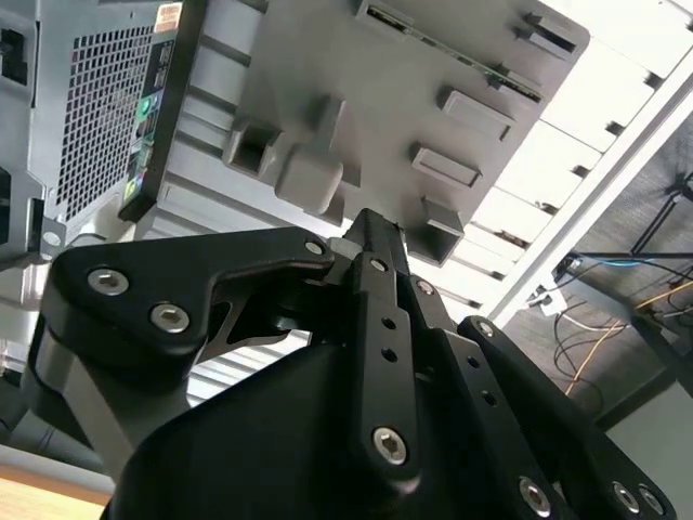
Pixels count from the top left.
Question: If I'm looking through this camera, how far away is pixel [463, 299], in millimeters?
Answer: 439 millimeters.

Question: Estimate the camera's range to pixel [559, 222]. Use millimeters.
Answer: 384 millimeters.

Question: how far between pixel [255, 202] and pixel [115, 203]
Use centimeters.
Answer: 11.3 centimeters.

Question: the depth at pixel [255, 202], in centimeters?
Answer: 38.6 centimeters.

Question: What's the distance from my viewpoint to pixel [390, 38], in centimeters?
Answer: 30.6 centimeters.

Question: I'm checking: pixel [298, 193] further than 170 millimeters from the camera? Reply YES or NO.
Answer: YES.

